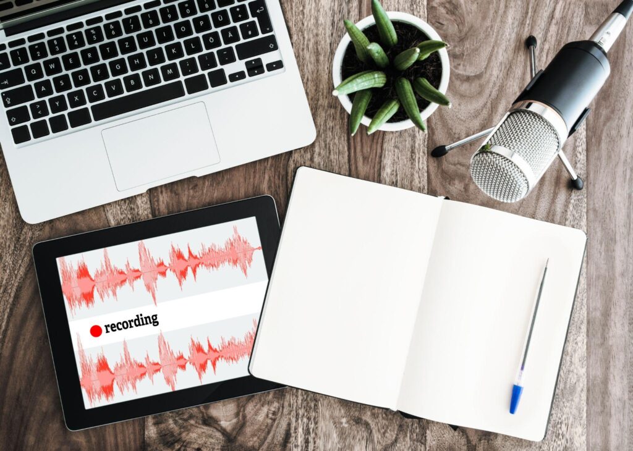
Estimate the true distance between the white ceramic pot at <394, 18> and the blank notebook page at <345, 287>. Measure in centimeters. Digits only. 24.9
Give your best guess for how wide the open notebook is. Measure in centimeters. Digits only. 28.1
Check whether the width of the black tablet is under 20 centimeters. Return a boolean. false
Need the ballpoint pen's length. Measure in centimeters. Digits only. 14.8
